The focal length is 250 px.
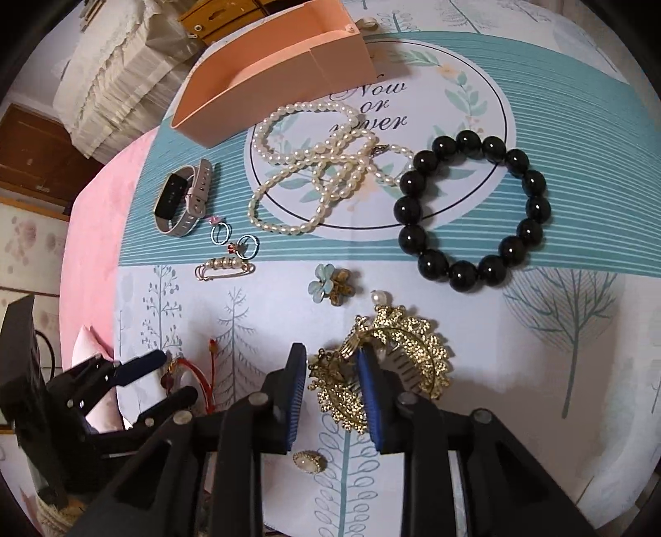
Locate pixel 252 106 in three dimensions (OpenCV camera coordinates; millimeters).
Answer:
(-62, -140, 156)

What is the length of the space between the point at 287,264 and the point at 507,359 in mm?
135

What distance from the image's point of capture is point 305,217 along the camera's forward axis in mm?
149

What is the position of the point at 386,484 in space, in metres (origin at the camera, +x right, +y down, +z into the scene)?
(0.033, 0.120, 0.114)

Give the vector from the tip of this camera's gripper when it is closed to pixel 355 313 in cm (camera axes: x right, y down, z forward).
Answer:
(1.1, -2.1, 0.3)

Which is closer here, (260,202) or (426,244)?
(426,244)

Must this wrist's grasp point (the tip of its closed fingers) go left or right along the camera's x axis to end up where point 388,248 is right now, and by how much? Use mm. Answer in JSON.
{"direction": "right", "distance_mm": 29}

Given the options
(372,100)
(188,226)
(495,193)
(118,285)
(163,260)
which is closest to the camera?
(495,193)

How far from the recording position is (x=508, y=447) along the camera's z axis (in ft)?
0.16

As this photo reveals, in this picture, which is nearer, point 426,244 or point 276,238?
point 426,244

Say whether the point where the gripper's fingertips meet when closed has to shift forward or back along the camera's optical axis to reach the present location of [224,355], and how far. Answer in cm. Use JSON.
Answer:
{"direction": "forward", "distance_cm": 3.3}

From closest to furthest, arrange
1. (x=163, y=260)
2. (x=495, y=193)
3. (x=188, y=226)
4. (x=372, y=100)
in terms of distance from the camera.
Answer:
(x=495, y=193), (x=372, y=100), (x=188, y=226), (x=163, y=260)

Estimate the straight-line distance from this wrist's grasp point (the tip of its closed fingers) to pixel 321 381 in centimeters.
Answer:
1.7

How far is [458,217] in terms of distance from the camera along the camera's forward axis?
0.12 metres

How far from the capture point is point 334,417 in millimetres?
127

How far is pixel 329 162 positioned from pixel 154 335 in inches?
8.62

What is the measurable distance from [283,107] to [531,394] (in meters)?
0.26

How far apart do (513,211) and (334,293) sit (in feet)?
0.36

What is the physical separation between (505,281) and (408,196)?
0.07m

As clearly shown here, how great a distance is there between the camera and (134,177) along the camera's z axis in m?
0.51

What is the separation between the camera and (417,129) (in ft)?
0.42

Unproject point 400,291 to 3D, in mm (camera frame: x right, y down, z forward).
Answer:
(35, 3, 125)

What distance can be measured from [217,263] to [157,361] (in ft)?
0.36

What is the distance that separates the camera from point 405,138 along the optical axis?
5.17 inches

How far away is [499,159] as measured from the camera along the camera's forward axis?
10.5 centimetres

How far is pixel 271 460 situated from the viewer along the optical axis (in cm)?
14.2

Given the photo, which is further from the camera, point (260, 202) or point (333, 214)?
point (260, 202)
